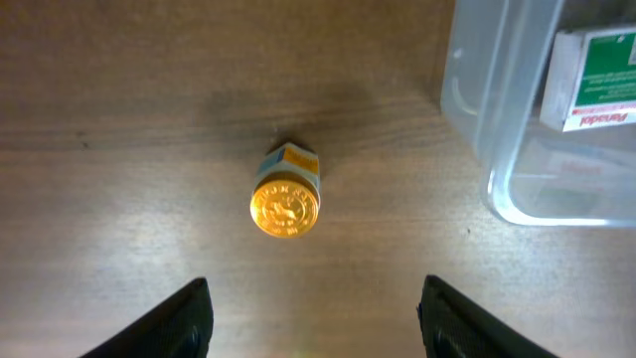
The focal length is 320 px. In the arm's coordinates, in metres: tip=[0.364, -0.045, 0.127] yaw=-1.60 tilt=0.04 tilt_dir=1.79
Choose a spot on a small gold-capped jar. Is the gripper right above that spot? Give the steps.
Small gold-capped jar: pixel (285, 197)
Where the gripper would land: (327, 136)
Error right in the image ≈ -0.022 m
Error up in the image ≈ -0.017 m
Image right, in the arm's axes = (cos(yaw), sin(yaw)) = (cos(-1.60), sin(-1.60)) = (-0.029, -1.000)
Image up, in the arm's axes = (-sin(yaw), cos(yaw)) = (1.000, -0.029)
Move = error right × image right + error up × image up = -0.022 × (-0.029, -1.000) + (-0.017) × (1.000, -0.029) = (-0.016, 0.022) m
Goal = tip + move = (0.364, -0.045) + (-0.016, 0.022) = (0.348, -0.023) m
Distance to move = √((-0.016)² + 0.022²) = 0.027 m
Lined up (within 0.02 m)? 0.027 ≥ 0.02, so no
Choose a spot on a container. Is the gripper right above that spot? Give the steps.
Container: pixel (559, 175)
Where the gripper would land: (327, 136)
Error right in the image ≈ 0.167 m
Error up in the image ≈ -0.025 m
Image right, in the arm's axes = (cos(yaw), sin(yaw)) = (cos(-1.60), sin(-1.60)) = (-0.029, -1.000)
Image up, in the arm's axes = (-sin(yaw), cos(yaw)) = (1.000, -0.029)
Move = error right × image right + error up × image up = 0.167 × (-0.029, -1.000) + (-0.025) × (1.000, -0.029) = (-0.030, -0.166) m
Goal = tip + move = (0.364, -0.045) + (-0.030, -0.166) = (0.334, -0.211) m
Distance to move = √((-0.030)² + (-0.166)²) = 0.169 m
Lined up (within 0.02 m)? 0.169 ≥ 0.02, so no
